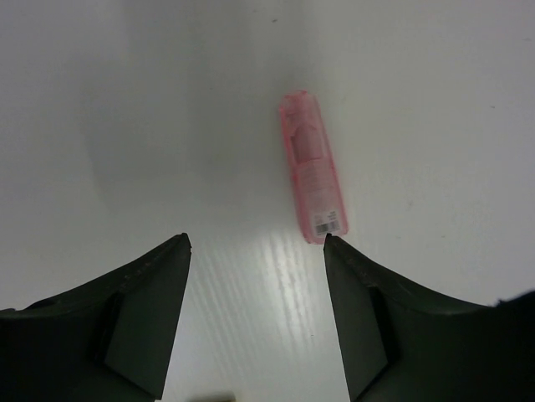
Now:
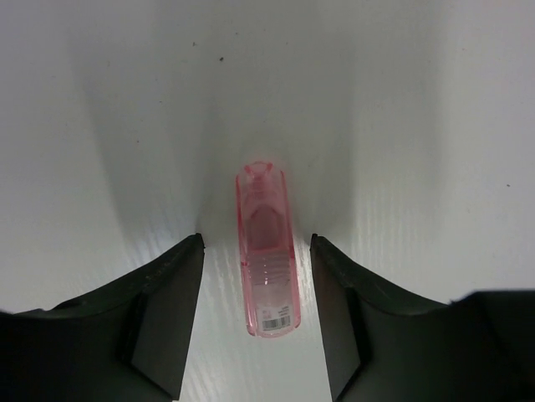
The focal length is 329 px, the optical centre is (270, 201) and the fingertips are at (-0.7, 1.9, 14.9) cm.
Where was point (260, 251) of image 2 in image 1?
[306, 163]
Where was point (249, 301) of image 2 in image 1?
[300, 211]
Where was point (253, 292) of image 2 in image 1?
[304, 200]
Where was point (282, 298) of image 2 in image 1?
[329, 203]
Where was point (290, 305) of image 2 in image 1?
[337, 210]
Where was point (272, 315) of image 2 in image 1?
[323, 219]
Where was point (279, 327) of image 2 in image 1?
[330, 231]
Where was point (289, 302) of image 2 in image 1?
[336, 207]
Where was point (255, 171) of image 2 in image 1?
[295, 98]
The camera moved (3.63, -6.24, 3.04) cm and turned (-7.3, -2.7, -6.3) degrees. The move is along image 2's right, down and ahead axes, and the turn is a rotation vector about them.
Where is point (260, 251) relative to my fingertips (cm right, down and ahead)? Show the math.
In image 1: (306, 163)
Lens distortion: small
Corrected for the turn = (306, 163) rotated by (7.3, 2.7, 6.3) degrees = (329, 125)
Parallax in y = 125 - 251 = -126 px
Pixels from centre = 125 - 201 = -76 px
Depth = (focal length × move down - pixels from centre × move ahead) / parallax = (329 × (-6.24) - (-76) × 3.04) / (-126) = (-2052.96 - (-231.04)) / (-126) = -1821.92 / (-126) = 14.5 cm
Right of the camera = (x - centre x) × depth / focal length = (260 - 270) × 14.5 / 329 = -0.4 cm
Down from the camera = (y - centre y) × depth / focal length = (251 - 201) × 14.5 / 329 = 2.2 cm
Offset = (right, down, depth) - fingertips = (-0.4, 2.2, 14.5) - (-0.7, 1.9, 14.9) = (0.3, 0.3, -0.4) cm
Between the fingers? yes
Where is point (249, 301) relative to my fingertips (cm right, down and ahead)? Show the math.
In image 1: (300, 211)
Lens distortion: small
Corrected for the turn = (300, 211) rotated by (7.3, 2.7, 6.3) degrees = (317, 173)
Parallax in y = 173 - 301 = -128 px
Pixels from centre = 173 - 201 = -28 px
Depth = (focal length × move down - pixels from centre × move ahead) / parallax = (329 × (-6.24) - (-28) × 3.04) / (-128) = (-2052.96 - (-85.12)) / (-128) = -1967.84 / (-128) = 15.4 cm
Right of the camera = (x - centre x) × depth / focal length = (249 - 270) × 15.4 / 329 = -1.0 cm
Down from the camera = (y - centre y) × depth / focal length = (301 - 201) × 15.4 / 329 = 4.7 cm
Offset = (right, down, depth) - fingertips = (-1.0, 4.7, 15.4) - (-0.7, 1.9, 14.9) = (-0.3, 2.8, 0.5) cm
Between the fingers? no
